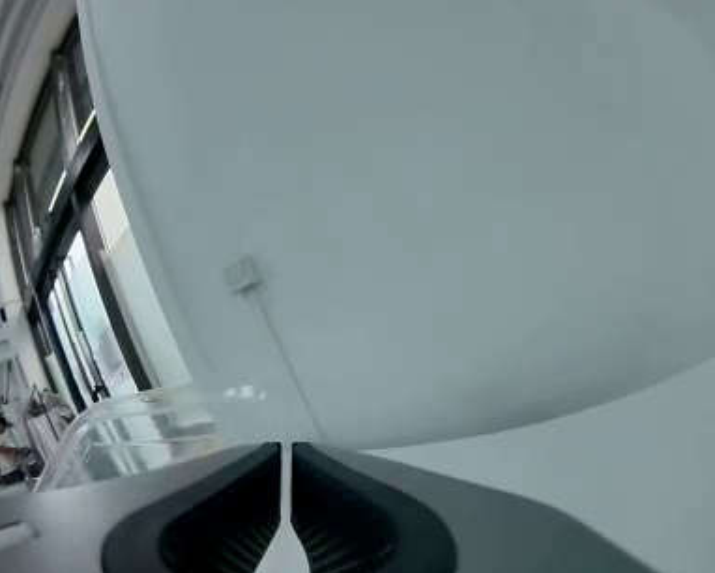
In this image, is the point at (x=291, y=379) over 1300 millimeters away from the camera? no
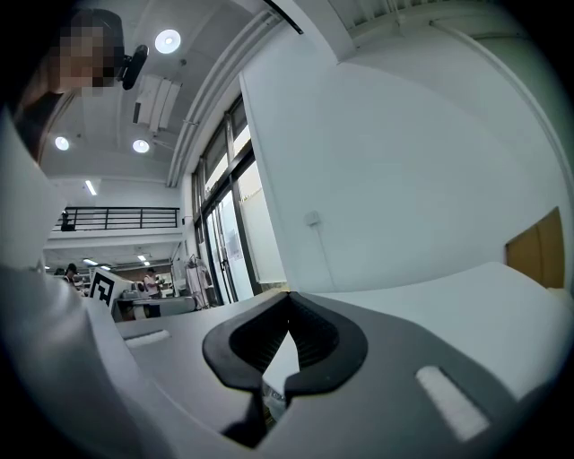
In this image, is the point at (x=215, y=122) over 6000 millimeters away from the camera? no
